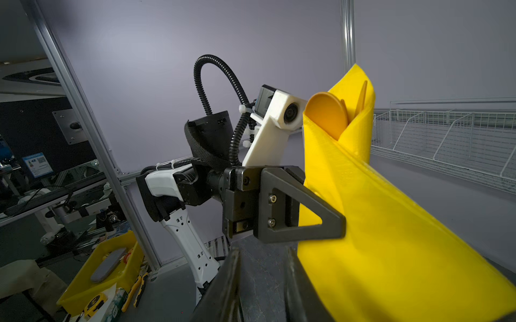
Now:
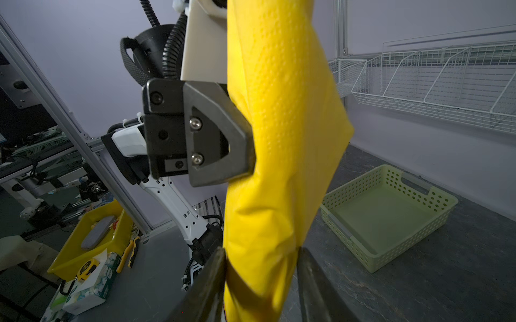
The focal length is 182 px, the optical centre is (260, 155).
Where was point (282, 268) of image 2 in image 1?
moved
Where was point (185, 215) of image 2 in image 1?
[199, 255]
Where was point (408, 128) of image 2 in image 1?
[422, 180]
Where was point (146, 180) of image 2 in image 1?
[167, 218]
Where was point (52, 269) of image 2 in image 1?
[62, 301]
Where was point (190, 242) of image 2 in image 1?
[201, 285]
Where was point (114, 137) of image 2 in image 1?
[147, 178]
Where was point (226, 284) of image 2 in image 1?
moved
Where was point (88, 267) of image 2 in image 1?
[96, 303]
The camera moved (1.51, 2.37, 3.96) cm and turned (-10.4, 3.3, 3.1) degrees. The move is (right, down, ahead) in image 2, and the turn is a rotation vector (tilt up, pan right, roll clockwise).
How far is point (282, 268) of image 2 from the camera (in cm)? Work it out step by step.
Same point in image 1: it moved, so can't triangulate
Depth by eye ≈ 7.5 cm
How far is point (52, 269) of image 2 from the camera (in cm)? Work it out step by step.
Same point in image 1: (62, 301)
Lens distortion: small, but non-square pixels can throw off triangulation
Depth by eye ≈ 59.2 cm
